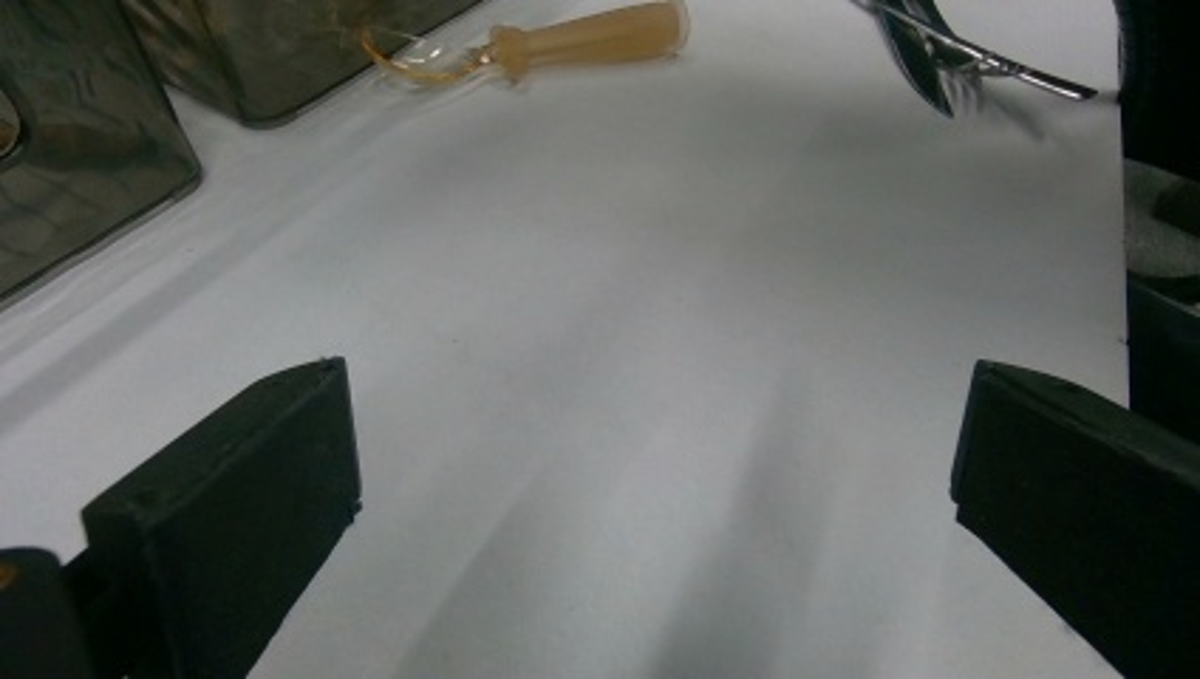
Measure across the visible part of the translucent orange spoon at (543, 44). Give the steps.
Physical span ≈ 12.4 cm
Opposite edges: (373, 61), (686, 31)
Span in the image = √((686 − 373)² + (61 − 31)²) = 314 px
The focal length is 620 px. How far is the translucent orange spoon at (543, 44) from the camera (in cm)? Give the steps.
Depth = focal length × physical span ÷ span in the image = 620 × 12.4 ÷ 314 = 24.5 cm
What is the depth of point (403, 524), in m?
0.129
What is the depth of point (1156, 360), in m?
0.177
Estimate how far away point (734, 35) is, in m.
0.279
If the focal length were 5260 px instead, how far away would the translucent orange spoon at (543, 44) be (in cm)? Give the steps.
Depth = focal length × physical span ÷ span in the image = 5260 × 12.4 ÷ 314 = 207.7 cm
